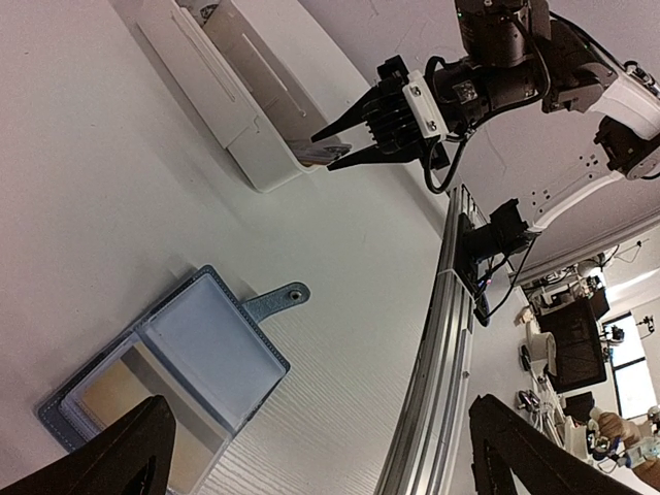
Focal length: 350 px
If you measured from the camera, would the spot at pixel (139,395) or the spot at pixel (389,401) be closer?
The spot at pixel (139,395) is nearer.
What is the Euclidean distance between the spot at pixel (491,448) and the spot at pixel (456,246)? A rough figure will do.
About 579 millimeters.
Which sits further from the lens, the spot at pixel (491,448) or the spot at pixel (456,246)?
The spot at pixel (456,246) is further away.
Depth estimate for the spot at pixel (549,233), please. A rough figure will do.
It's about 751 millimeters away.
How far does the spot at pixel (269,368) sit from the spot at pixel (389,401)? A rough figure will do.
The distance is about 170 millimeters.
